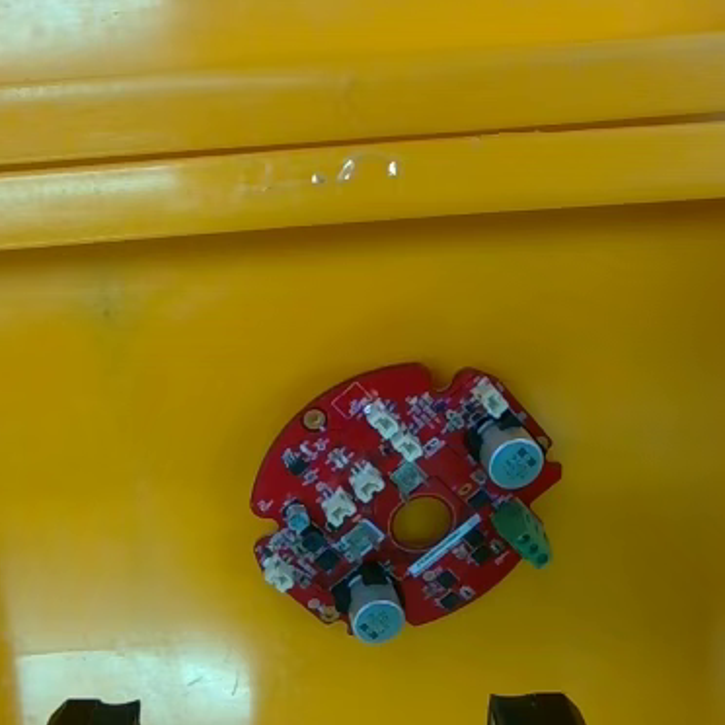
Question: Measure the straight-line distance from the circuit board at (338,484) to the green connector at (513,523).
Answer: 0.056 metres.

Question: how long the green connector is?
Answer: 0.022 metres.

Question: Does a 0.03 metres opening suffice to grasp the green connector across its width?
Answer: Yep.

Question: I want to know how far the green connector is from the camera.
Answer: 0.233 metres.

Question: Give me the range from the camera to the circuit board.
Answer: 0.225 metres.

